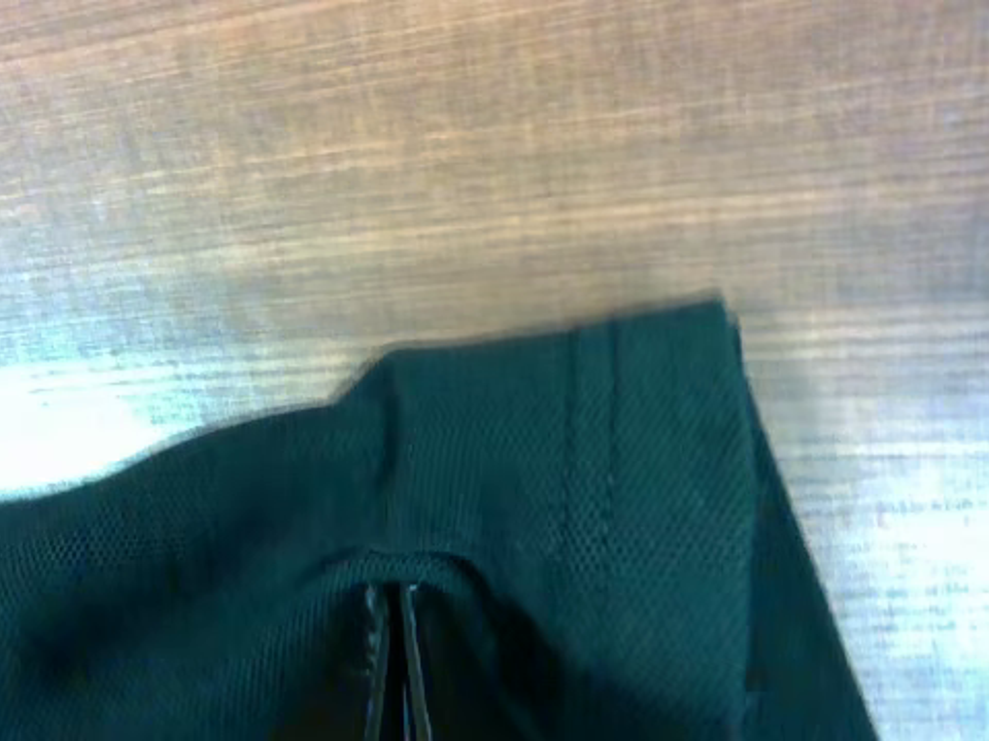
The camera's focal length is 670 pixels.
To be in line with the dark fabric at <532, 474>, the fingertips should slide 0.018 metres to the right.
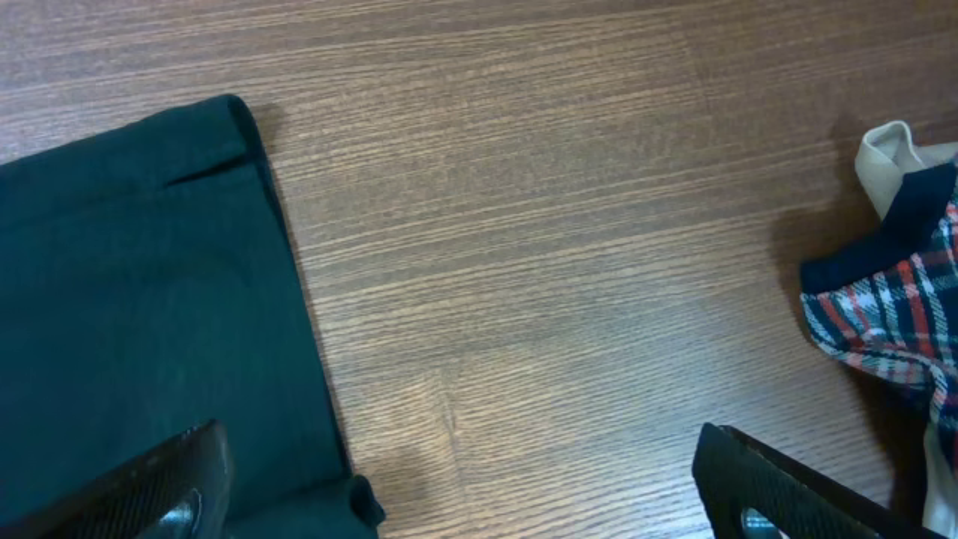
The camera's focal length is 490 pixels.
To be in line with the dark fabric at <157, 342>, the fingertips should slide 0.147 metres to the left.
